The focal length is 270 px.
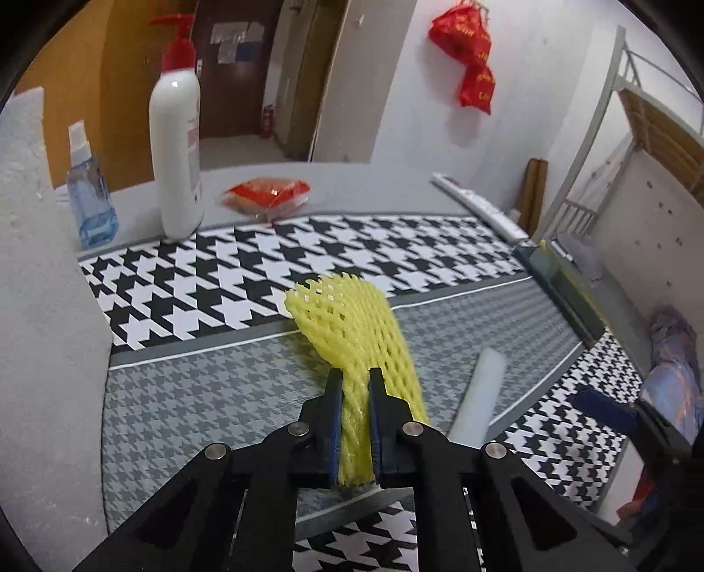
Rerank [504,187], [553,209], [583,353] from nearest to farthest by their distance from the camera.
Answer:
[583,353] < [553,209] < [504,187]

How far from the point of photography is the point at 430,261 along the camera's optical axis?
251 mm

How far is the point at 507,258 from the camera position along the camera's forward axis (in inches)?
11.86

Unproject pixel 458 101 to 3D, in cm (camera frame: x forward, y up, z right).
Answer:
(102.5, 105.7, 53.8)

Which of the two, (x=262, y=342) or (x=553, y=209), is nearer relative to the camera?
(x=262, y=342)

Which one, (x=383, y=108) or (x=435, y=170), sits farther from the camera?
(x=435, y=170)

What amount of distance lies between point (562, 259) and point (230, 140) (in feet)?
11.628

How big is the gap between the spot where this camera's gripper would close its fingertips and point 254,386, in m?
0.055

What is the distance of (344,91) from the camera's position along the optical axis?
1230mm

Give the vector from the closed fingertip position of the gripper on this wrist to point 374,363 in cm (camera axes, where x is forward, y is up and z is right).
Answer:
(-0.2, 0.7, 1.0)

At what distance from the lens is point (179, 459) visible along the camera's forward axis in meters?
0.097

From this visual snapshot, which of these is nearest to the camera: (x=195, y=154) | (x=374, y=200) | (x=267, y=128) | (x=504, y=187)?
(x=195, y=154)

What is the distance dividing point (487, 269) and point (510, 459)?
0.248 m

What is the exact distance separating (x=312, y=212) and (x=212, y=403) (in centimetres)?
20.7

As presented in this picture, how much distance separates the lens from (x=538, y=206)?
1739 mm

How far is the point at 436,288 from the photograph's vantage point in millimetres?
224

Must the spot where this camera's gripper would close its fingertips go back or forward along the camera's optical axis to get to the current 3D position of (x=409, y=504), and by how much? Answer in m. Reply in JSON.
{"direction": "back", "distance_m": 0.023}

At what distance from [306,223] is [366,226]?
0.061 meters

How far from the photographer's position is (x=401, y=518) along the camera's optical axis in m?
0.102

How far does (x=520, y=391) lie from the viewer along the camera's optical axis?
0.168 metres

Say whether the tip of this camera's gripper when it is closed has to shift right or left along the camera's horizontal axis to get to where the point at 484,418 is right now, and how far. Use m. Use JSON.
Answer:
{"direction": "right", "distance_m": 0.078}

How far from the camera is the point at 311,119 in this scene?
2.113 m

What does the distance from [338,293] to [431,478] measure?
10.8 centimetres

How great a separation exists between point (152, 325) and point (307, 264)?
12.6cm

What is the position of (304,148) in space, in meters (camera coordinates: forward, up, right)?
(2.330, 1.568, -0.494)

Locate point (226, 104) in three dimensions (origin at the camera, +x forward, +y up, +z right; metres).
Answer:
(2.395, 2.511, -1.584)

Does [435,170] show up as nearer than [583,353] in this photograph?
No
